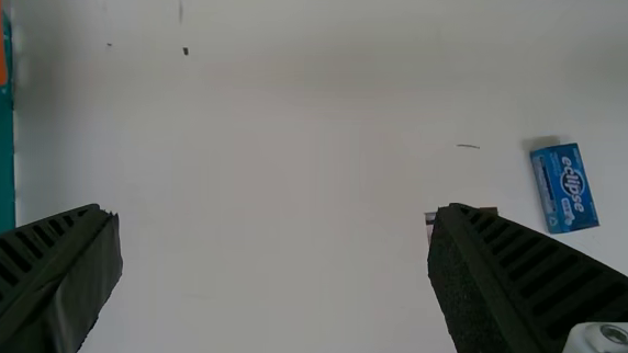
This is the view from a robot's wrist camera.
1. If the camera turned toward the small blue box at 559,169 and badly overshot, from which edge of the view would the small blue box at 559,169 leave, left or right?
left
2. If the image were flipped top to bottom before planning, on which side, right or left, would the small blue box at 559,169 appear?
right
